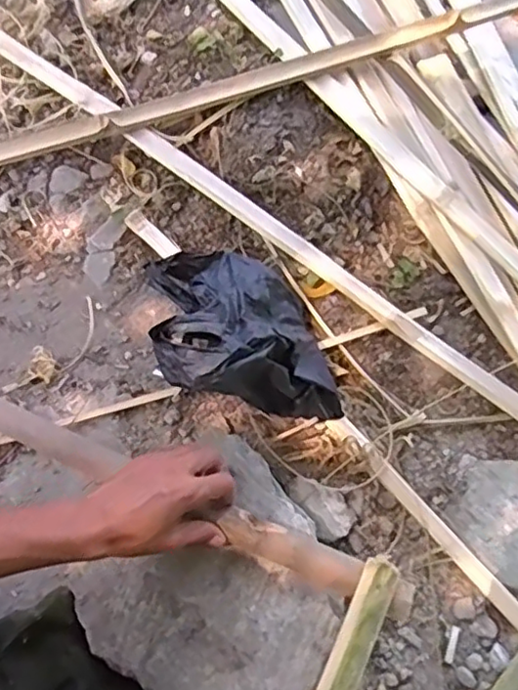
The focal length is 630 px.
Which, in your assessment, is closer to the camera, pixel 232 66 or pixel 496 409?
pixel 496 409

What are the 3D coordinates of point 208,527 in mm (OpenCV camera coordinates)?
(-50, 177, 613)

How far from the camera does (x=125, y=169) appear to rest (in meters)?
0.829

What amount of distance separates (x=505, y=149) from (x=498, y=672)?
62.6 centimetres

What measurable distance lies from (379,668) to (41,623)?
35.2cm

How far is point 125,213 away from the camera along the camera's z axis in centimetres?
81.4

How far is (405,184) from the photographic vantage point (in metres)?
0.816

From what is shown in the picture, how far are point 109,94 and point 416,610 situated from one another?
747 millimetres

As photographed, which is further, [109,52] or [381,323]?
[109,52]

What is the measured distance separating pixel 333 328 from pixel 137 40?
494mm

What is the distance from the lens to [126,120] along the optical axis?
80.2cm

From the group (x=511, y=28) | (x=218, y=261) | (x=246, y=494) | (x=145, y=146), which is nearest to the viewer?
(x=246, y=494)

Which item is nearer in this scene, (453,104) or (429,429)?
(429,429)

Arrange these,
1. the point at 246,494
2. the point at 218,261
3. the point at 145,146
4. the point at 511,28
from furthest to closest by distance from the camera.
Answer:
the point at 511,28 > the point at 145,146 > the point at 218,261 > the point at 246,494

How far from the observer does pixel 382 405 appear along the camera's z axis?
2.550 ft

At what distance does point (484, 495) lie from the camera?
72.7cm

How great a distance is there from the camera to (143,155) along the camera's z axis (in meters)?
0.834

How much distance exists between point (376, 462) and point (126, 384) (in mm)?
304

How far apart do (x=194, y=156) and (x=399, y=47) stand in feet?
0.990

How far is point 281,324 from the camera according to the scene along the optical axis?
0.746 m

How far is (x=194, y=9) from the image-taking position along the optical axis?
896mm

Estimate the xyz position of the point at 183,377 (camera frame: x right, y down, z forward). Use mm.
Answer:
(-74, 32, 608)

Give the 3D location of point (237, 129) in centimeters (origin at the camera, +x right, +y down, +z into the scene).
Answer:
(-2.9, -27.6, 81.9)
